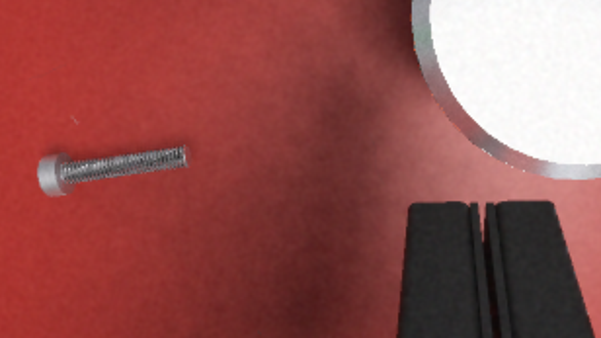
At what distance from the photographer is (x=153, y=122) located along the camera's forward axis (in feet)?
0.918

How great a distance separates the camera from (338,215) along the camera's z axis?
0.275 m

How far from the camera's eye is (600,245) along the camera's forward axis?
26.1 centimetres

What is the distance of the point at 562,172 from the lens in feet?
0.509

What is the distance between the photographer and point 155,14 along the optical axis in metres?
0.274

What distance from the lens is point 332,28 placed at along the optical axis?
264mm

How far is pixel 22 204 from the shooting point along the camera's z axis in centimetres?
29.2

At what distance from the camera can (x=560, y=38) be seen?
148 millimetres
